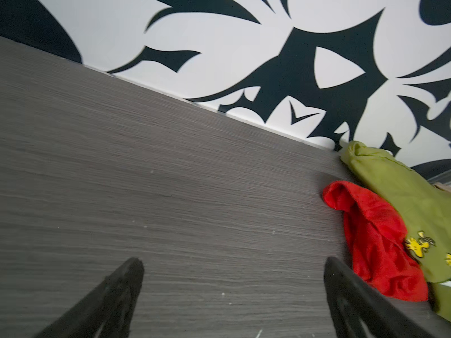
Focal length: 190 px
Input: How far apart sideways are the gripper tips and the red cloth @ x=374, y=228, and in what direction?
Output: Approximately 24.2 centimeters to the right.
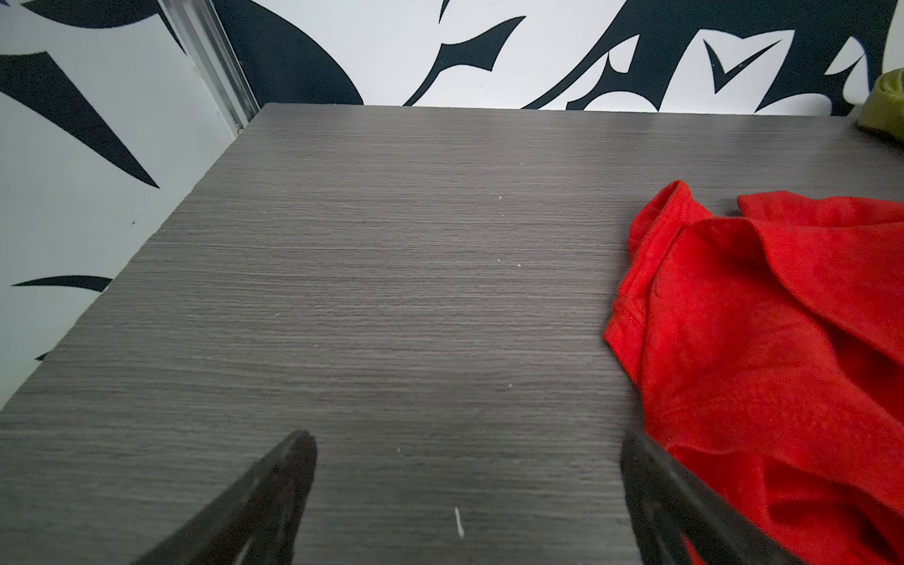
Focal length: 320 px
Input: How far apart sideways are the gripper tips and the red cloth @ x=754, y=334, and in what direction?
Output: Approximately 14.0 centimeters to the right.
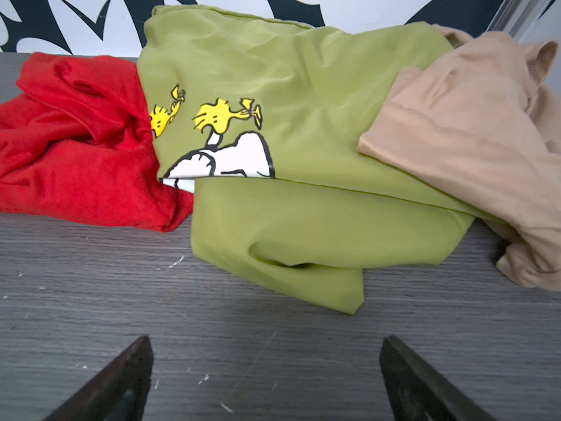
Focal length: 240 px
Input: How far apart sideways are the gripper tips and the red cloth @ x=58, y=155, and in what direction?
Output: Approximately 14.4 centimeters to the left.
